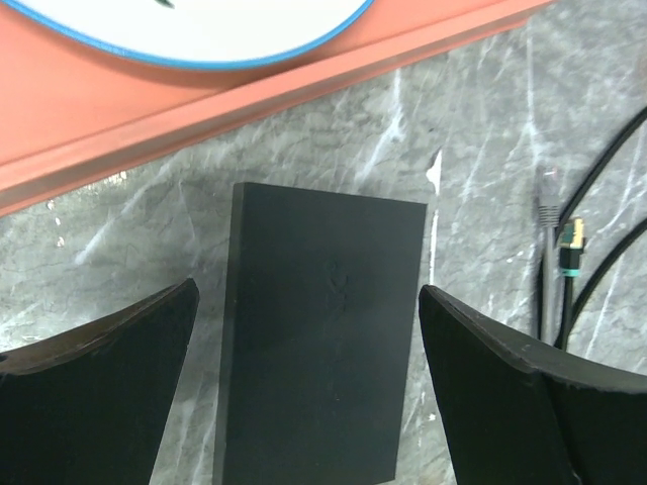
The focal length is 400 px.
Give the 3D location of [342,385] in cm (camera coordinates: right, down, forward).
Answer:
(1.0, 7.2, 20.3)

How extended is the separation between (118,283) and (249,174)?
79mm

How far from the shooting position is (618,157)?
315 millimetres

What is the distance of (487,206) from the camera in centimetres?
26.3

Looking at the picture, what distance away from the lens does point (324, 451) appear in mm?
203

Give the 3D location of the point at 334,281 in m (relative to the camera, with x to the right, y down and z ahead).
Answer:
(0.006, 0.018, 0.194)

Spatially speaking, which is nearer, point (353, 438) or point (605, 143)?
point (353, 438)

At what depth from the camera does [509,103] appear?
0.856 feet

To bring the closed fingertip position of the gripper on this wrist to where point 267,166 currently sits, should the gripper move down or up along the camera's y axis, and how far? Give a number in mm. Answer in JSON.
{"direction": "up", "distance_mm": 57}

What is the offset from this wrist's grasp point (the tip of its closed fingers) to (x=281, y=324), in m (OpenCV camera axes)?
(-0.013, 0.020, 0.036)

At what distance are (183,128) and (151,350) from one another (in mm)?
85

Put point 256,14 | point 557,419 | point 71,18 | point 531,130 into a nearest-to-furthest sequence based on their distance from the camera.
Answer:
point 557,419
point 71,18
point 256,14
point 531,130

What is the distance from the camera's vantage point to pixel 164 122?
14.4 cm

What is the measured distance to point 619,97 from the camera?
1.008 ft

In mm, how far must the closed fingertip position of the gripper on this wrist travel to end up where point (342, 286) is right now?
49

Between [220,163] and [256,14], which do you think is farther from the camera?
[220,163]

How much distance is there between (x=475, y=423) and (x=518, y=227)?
217 millimetres

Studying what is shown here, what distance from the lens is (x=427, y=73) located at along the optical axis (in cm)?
23.2

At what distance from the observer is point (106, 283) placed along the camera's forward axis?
17.6 cm

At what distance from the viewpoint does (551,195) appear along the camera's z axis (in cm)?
27.0

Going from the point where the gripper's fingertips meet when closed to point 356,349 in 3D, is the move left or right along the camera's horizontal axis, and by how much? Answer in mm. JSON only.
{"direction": "right", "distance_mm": 24}

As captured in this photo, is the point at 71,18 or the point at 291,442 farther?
the point at 291,442

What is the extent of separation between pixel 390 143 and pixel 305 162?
5.4cm

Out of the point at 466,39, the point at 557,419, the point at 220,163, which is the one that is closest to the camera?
the point at 557,419

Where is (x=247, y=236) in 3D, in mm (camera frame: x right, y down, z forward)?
(-33, -4, 174)

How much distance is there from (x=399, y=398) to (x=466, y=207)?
126mm

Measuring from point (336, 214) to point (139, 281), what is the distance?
0.097 metres
